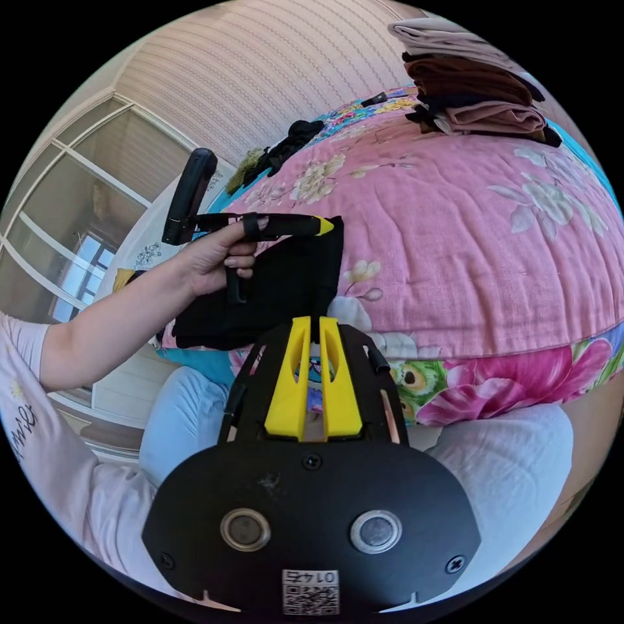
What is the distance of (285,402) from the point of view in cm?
6.8

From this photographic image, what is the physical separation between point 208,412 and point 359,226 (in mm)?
513

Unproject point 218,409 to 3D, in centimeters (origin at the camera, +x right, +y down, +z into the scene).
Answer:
(-25.9, 24.5, 41.9)

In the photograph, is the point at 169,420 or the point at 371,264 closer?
the point at 371,264

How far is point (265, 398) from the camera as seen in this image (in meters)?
0.07

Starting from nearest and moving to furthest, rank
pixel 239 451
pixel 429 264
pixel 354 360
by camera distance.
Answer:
1. pixel 239 451
2. pixel 354 360
3. pixel 429 264

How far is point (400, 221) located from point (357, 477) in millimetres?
243

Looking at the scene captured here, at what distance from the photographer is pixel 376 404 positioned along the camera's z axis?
66 millimetres

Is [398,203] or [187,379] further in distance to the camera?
[187,379]

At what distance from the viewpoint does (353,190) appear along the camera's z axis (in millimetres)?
267

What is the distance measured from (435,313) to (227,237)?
225mm

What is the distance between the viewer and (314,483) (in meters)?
0.04

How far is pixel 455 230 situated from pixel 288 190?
1.640 feet

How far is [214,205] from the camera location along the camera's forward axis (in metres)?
1.32

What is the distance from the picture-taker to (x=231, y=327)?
0.999ft

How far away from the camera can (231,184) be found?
1125 millimetres

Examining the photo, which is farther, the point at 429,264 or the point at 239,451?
the point at 429,264

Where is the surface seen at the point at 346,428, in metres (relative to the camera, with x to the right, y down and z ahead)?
(0.011, 0.039, 0.058)

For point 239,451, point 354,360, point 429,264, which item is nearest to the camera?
point 239,451

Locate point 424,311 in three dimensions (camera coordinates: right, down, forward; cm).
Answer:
(10.0, -0.7, 14.9)

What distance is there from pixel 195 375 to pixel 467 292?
1.982 ft

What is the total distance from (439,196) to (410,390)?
0.771 ft

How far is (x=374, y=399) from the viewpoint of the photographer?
0.07 m
